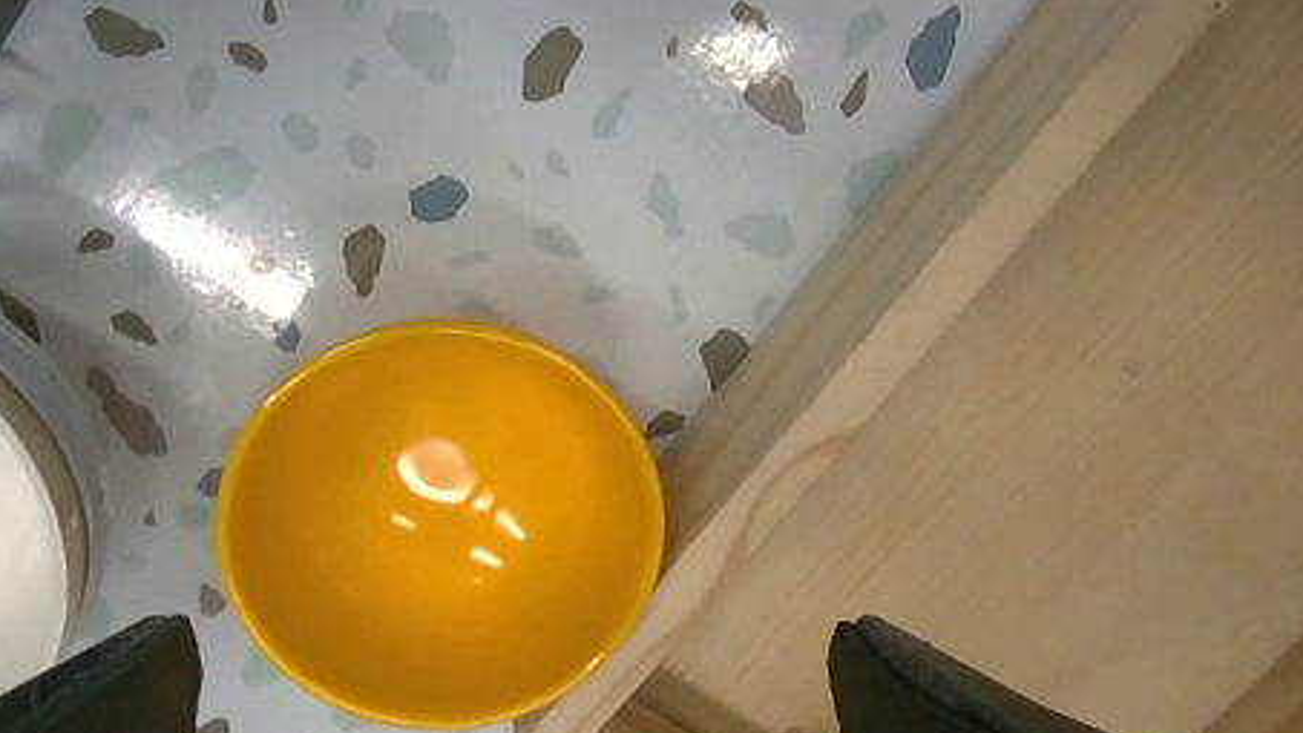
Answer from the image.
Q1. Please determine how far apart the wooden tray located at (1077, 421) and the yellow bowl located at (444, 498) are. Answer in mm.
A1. Roughly 193 millimeters.

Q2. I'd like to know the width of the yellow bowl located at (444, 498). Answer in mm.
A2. Maybe 110 millimeters.

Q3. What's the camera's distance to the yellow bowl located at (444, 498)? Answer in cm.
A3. That's 31.5 centimeters.

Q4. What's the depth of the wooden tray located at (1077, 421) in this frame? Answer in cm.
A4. The depth is 34.0 centimeters.

